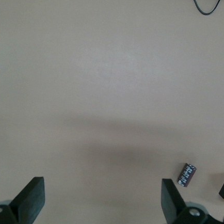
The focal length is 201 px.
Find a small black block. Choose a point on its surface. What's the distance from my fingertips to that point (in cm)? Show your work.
Where the fingertips would meet: pixel (104, 183), depth: about 16.4 cm
Small black block: pixel (187, 175), depth: about 55.9 cm
Forward = object depth - fingertip depth = 55.9 - 16.4 = 39.5 cm
Right of the fingertips: about 20.7 cm
Down from the fingertips: about 12.2 cm
Straight-line distance = sqrt(forward^2 + right^2 + down^2) = sqrt(39.5^2 + 20.7^2 + 12.2^2) = 46.2 cm
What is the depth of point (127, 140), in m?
0.580
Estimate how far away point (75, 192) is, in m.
0.602
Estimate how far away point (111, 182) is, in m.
0.595
